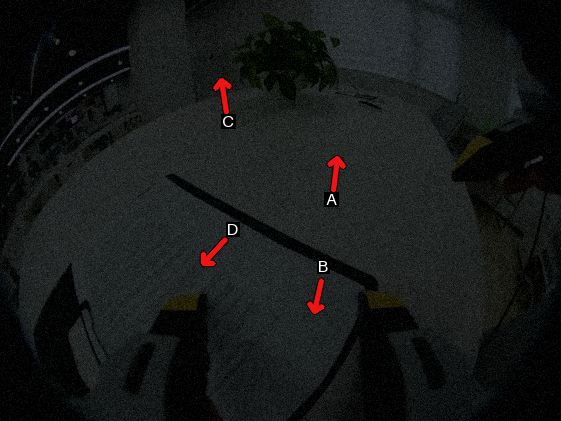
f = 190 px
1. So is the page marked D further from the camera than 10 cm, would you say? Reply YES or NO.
YES
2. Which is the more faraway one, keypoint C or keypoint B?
The farther one is keypoint C.
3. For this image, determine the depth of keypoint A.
Approximately 27.6 cm.
